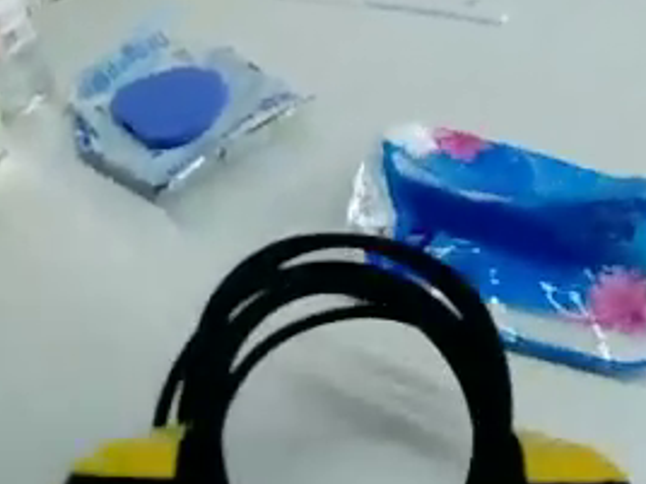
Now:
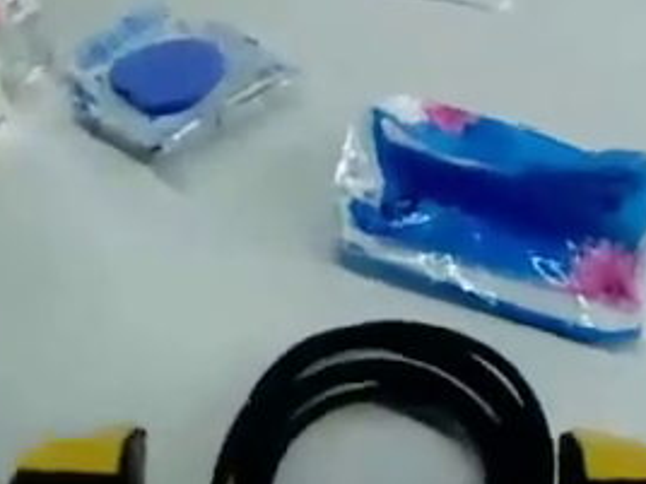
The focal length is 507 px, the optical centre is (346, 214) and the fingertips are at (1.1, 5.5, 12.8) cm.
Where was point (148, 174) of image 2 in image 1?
[154, 212]
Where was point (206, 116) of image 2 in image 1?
[210, 152]
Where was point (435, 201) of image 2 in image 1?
[449, 234]
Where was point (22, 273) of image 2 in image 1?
[32, 317]
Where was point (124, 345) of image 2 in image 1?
[138, 391]
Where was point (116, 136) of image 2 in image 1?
[120, 172]
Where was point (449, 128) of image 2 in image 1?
[460, 157]
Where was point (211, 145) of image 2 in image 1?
[217, 179]
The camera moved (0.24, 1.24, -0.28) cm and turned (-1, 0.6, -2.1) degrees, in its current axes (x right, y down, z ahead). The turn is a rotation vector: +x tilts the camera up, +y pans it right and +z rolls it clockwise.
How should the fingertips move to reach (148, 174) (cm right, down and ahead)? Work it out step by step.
In image 1: (154, 212)
Lens distortion: too large to triangulate
Depth ≈ 26.6 cm
Right of the camera ≈ -11.0 cm
Down from the camera ≈ -2.3 cm
From the fingertips = (right, down, depth) − fingertips = (-11.0, -2.3, 26.6) − (1.1, 5.5, 12.8) = (-12.1, -7.8, 13.8) cm
Between the fingers? no
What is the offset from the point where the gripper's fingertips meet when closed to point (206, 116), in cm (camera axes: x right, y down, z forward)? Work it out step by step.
In image 1: (210, 152)
Lens distortion: small
Without the rotation = (210, 152) rotated by (1, -0.6, 2.1) degrees = (207, 138)
Parallax in y = 138 − 116 = 22 px
Pixels from centre = 138 − 214 = -76 px
Depth = (focal length × move down − pixels from centre × move ahead) / parallax = (507 × 1.24 − (-76) × (-0.28)) / 22 = (628.68 − 21.28) / 22 = 607.4 / 22 = 27.6 cm
Right of the camera ≈ -8.0 cm
Down from the camera ≈ -5.6 cm
From the fingertips = (right, down, depth) − fingertips = (-8.0, -5.6, 27.6) − (1.1, 5.5, 12.8) = (-9.1, -11.1, 14.8) cm
Between the fingers? no
